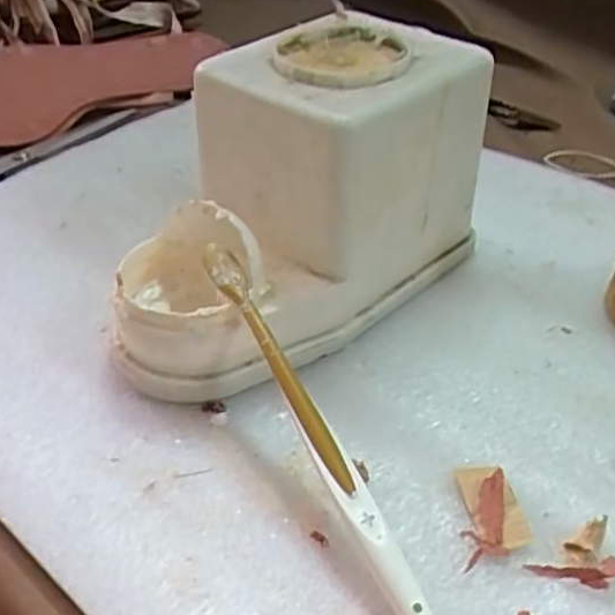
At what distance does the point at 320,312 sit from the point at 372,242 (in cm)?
4.0

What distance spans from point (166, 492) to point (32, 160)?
0.973 ft

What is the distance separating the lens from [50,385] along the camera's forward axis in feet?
1.137

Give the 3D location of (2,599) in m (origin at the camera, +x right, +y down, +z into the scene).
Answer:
(-0.116, 0.111, 0.278)

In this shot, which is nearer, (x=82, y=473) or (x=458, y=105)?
(x=82, y=473)

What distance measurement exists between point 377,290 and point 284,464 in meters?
0.102

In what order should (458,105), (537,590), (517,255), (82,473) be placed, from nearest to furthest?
(537,590) → (82,473) → (458,105) → (517,255)

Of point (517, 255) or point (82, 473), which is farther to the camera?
point (517, 255)

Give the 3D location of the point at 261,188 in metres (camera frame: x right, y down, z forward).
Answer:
(-0.022, -0.056, 0.349)

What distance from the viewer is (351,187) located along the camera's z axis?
316 millimetres

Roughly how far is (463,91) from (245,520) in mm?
214

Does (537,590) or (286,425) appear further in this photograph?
(286,425)

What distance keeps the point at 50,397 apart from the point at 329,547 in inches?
5.93

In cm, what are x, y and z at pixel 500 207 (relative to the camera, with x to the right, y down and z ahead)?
(11.4, -5.9, 44.1)

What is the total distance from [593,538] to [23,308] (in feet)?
0.959

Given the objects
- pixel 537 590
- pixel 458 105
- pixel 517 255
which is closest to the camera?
pixel 537 590

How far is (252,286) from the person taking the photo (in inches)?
12.72

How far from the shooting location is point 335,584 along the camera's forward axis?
269 millimetres

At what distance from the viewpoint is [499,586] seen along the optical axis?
0.267 m

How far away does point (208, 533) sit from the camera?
0.938 ft

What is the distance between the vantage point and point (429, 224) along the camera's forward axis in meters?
0.378

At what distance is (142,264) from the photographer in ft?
1.204

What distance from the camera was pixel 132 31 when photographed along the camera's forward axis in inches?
24.46
